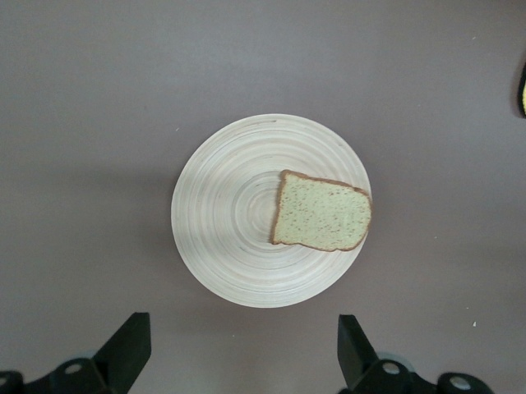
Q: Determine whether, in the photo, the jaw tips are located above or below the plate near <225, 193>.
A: Below
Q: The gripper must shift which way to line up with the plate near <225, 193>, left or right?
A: left
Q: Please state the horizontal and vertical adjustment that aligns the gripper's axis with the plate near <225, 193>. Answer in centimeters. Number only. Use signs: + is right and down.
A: -4.9, -4.6
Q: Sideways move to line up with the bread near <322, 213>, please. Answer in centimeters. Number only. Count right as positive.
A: 9.5
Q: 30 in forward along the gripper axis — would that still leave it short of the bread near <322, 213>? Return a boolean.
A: False
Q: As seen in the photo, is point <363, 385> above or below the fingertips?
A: Below
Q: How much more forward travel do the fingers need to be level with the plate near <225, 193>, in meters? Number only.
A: 0.313
